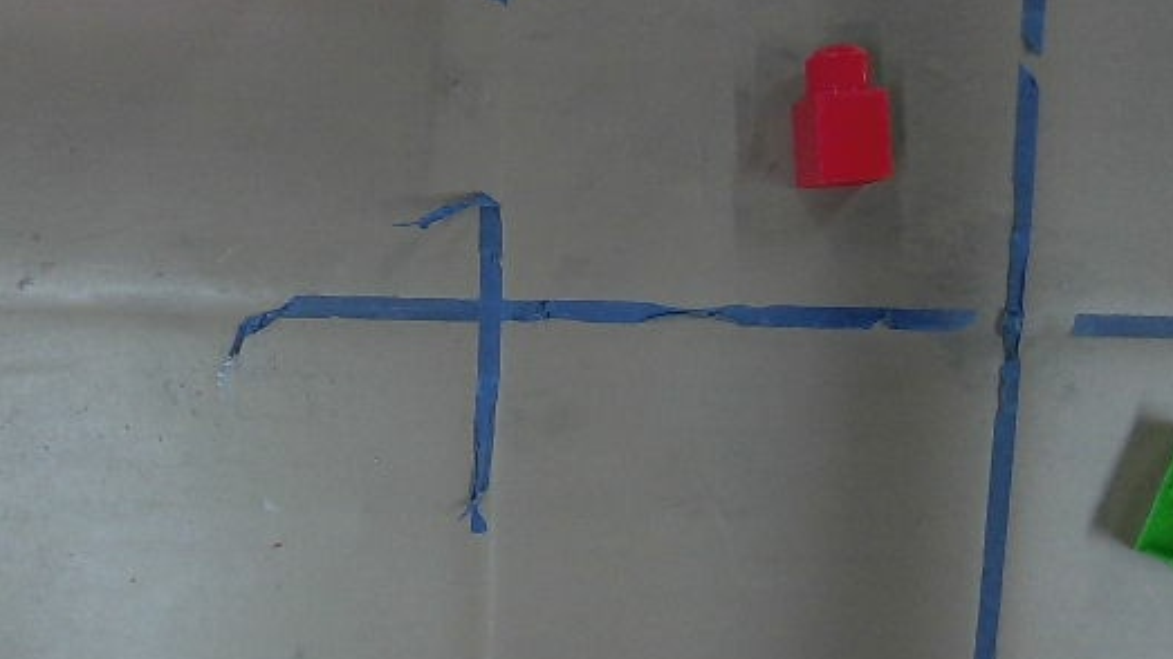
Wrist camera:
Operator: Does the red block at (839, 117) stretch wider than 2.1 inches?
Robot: No.
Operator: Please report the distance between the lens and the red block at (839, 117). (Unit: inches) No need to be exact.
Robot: 17 inches.
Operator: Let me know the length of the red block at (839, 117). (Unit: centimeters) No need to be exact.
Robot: 6 centimeters.
